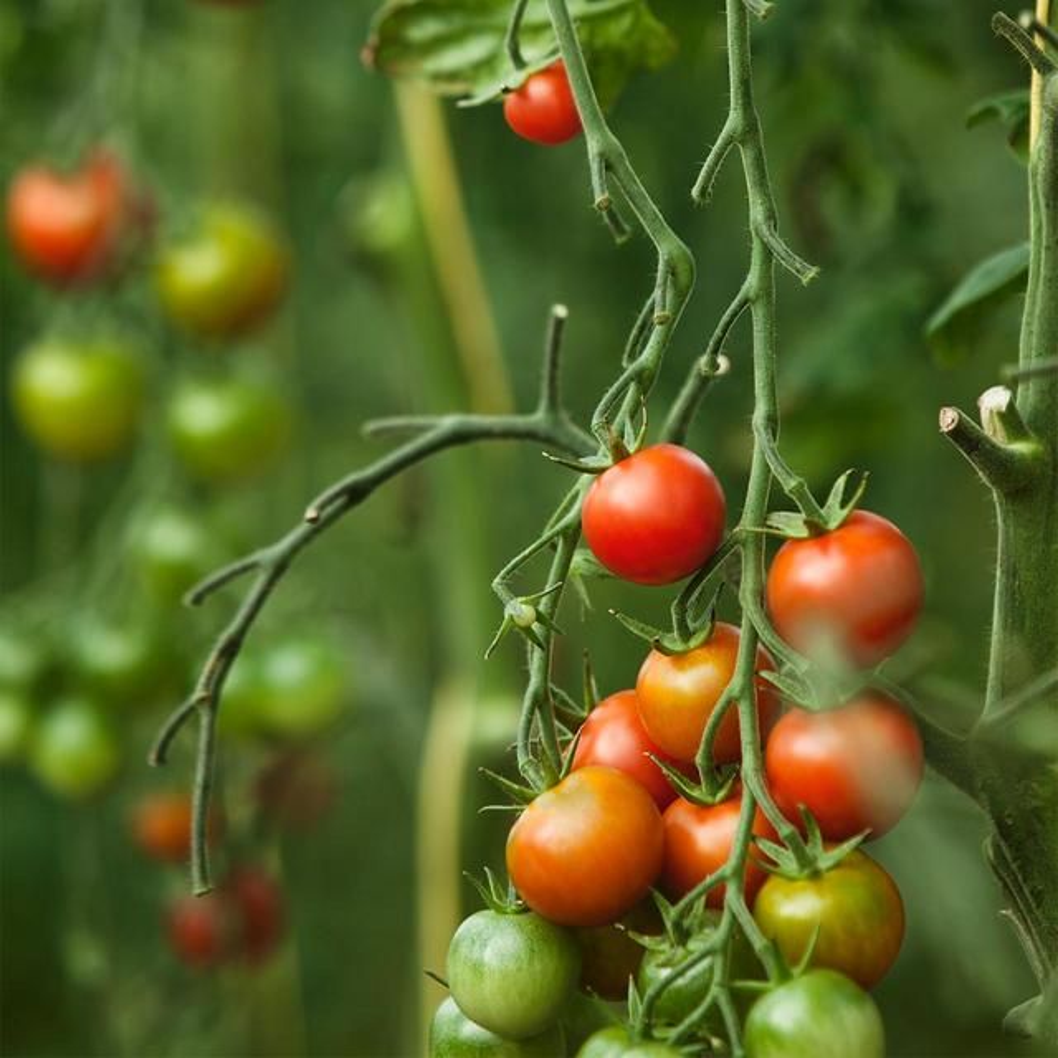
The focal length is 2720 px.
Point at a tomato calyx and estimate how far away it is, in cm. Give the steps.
Pixel: (810, 852)
Edge pixels: (761, 865), (863, 840)
Size in pixels = sqrt((863 - 761)^2 + (865 - 840)^2) = 105 px
True size ≈ 2.1 cm
Depth = focal length * true size / size in pixels = 2720 * 2.1 / 105 = 54.4 cm
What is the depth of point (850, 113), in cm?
101.4
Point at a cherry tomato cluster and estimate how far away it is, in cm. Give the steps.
Pixel: (685, 827)
Edge pixels: (610, 1055), (848, 514)
Size in pixels = sqrt((848 - 610)^2 + (1055 - 514)^2) = 591 px
True size ≈ 12.2 cm
Depth = focal length * true size / size in pixels = 2720 * 12.2 / 591 = 56.1 cm
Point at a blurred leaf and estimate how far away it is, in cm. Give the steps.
Pixel: (976, 301)
Edge pixels: (934, 354), (1025, 243)
Size in pixels = sqrt((1025 - 934)^2 + (354 - 243)^2) = 144 px
True size ≈ 3.7 cm
Depth = focal length * true size / size in pixels = 2720 * 3.7 / 144 = 69.9 cm
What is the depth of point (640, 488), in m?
0.56
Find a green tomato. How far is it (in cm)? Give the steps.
Pixel: (815, 1020)
Edge pixels: (746, 1022), (880, 1019)
Size in pixels = sqrt((880 - 746)^2 + (1022 - 1019)^2) = 134 px
True size ≈ 2.6 cm
Depth = focal length * true size / size in pixels = 2720 * 2.6 / 134 = 52.8 cm
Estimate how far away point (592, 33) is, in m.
0.70
